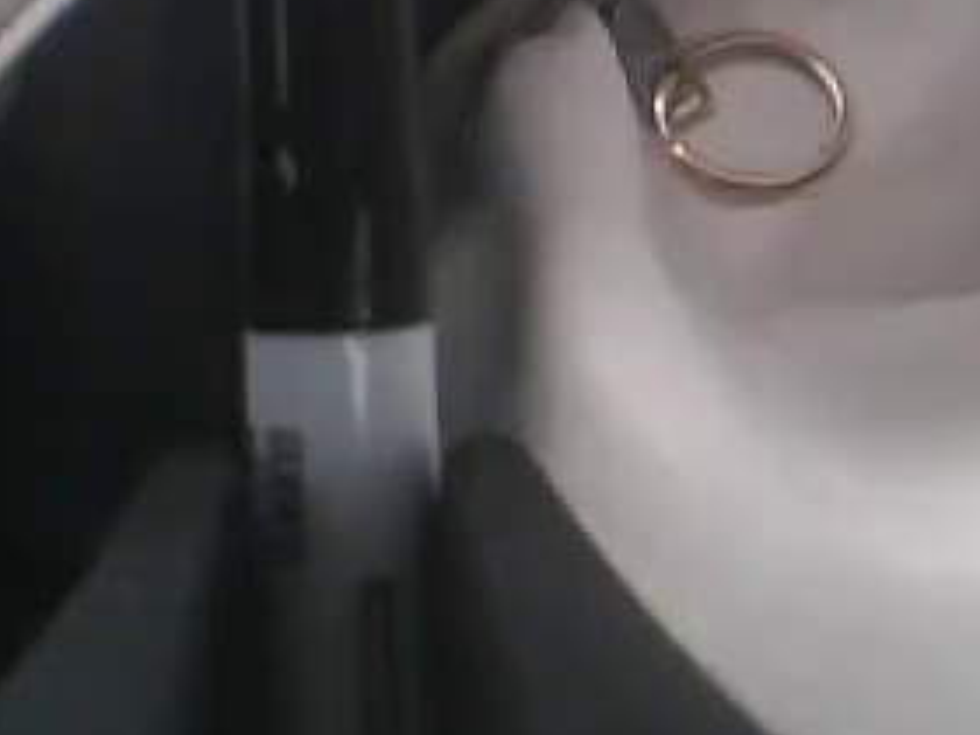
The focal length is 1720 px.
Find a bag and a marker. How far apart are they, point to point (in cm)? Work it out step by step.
Bag: at (855, 421), depth ≈ 23.3 cm
Marker: at (341, 404), depth ≈ 10.8 cm
Gap in the image plane ≈ 7.5 cm
Depth gap = 23.3 - 10.8 = 12.5 cm
Total distance = sqrt(gap in the image plane^2 + depth gap^2) = sqrt(7.5^2 + 12.5^2) = 14.6 cm
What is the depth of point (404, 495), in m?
0.11
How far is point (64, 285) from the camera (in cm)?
21.0
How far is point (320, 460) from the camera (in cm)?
10.8
